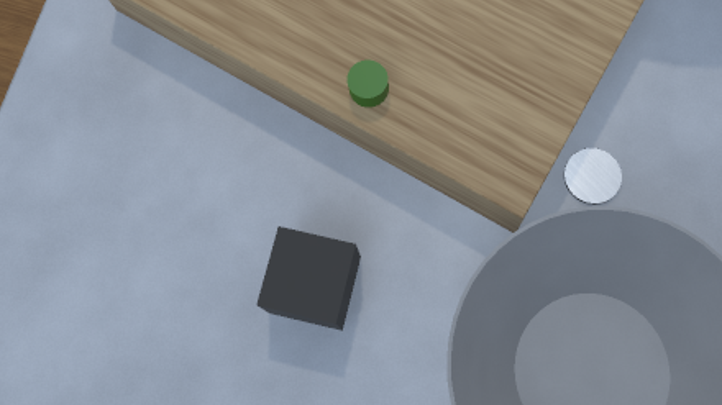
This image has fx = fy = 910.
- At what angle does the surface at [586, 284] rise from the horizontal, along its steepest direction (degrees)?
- 55°
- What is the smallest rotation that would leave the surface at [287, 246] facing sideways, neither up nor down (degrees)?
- 90°
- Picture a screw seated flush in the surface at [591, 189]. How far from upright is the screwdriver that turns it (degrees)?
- 0°
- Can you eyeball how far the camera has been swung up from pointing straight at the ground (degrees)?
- 13°
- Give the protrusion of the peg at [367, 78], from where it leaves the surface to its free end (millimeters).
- 11 millimetres
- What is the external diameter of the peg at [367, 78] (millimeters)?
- 16 millimetres
